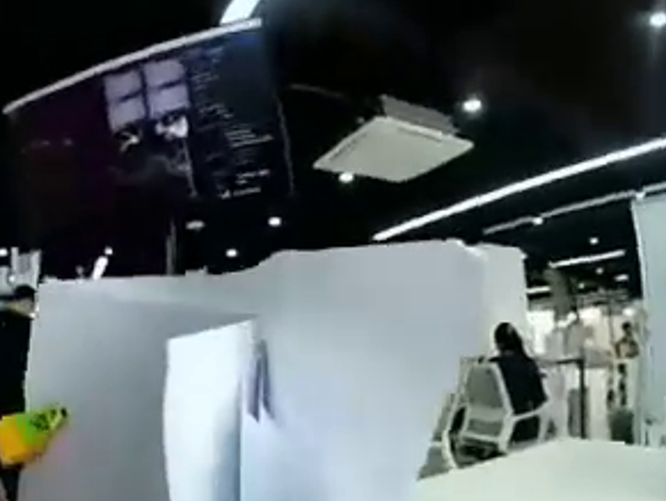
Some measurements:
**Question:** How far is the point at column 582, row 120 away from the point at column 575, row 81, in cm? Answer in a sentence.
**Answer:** My estimate is 56 centimetres.

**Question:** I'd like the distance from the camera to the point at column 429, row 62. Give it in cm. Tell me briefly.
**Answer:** Looks like 309 centimetres.

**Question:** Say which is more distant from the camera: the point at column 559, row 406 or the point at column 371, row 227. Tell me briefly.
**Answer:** The point at column 371, row 227.

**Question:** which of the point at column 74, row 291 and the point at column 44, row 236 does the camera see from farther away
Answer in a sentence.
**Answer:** It's the point at column 44, row 236.

